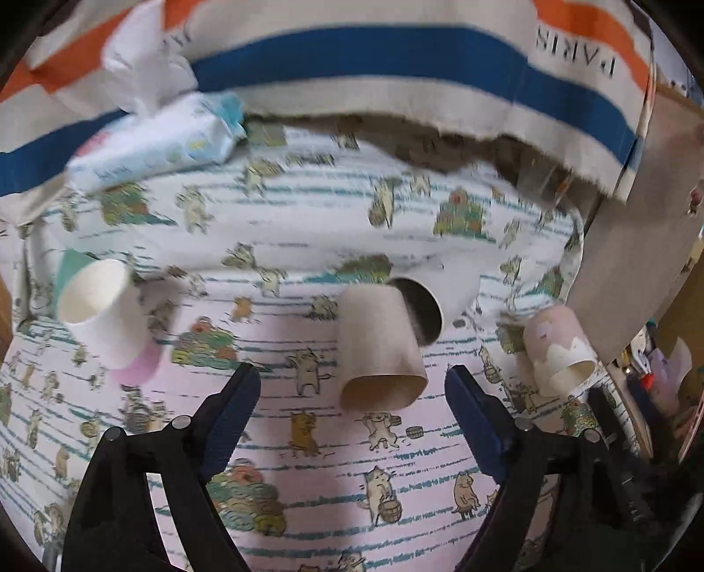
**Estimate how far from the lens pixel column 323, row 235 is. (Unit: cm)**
It's about 27.6 centimeters away.

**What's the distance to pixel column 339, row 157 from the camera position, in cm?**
27.2 centimeters.

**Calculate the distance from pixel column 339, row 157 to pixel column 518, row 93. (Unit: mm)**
It's about 245 millimeters.

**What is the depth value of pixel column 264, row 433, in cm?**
The camera is 19.8 centimeters from pixel column 264, row 433.

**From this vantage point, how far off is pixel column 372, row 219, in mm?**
It's roughly 274 millimeters from the lens.

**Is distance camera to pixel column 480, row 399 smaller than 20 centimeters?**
yes

